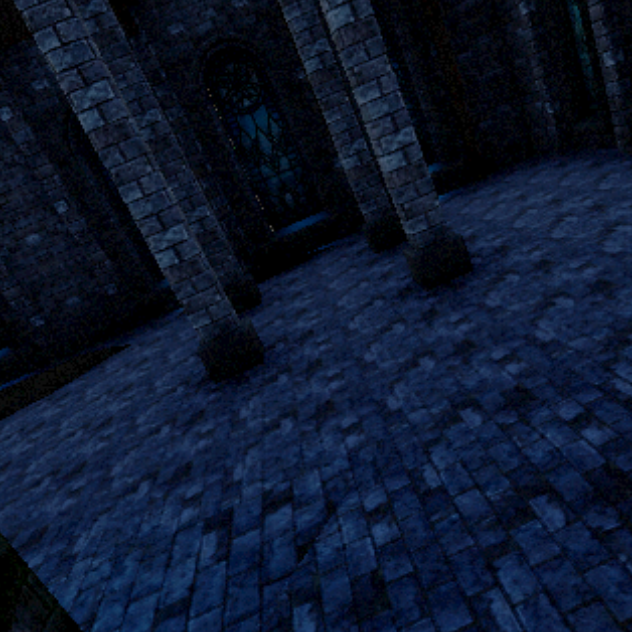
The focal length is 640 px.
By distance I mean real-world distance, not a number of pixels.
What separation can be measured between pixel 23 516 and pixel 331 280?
6560 mm

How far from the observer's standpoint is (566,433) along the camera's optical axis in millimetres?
3994

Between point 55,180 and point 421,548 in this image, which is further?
point 55,180

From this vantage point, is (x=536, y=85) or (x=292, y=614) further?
(x=536, y=85)

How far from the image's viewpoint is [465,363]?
584 cm

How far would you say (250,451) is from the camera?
6.07 metres

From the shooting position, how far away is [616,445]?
11.9 ft

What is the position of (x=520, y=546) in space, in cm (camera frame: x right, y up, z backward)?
(109, -123, -317)

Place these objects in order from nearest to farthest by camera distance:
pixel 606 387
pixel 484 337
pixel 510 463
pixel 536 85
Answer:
pixel 510 463 < pixel 606 387 < pixel 484 337 < pixel 536 85

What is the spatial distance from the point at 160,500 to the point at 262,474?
1.09 m

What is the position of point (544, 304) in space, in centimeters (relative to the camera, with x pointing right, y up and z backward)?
(233, 10, -638)

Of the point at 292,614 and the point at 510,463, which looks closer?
the point at 292,614

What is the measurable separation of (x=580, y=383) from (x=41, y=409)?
10.0 metres

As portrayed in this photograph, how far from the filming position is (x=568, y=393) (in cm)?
448

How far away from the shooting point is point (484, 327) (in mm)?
6522

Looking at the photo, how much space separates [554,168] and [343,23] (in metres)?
6.99

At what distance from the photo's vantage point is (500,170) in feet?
53.1

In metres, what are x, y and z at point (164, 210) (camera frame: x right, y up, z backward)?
(-1.72, 1.15, -8.40)

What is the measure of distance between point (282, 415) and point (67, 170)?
1105cm

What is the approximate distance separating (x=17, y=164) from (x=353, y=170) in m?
7.65

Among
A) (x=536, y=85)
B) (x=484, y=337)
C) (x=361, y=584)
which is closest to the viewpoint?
(x=361, y=584)

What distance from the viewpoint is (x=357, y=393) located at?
6302mm

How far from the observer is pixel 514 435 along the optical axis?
4266 mm
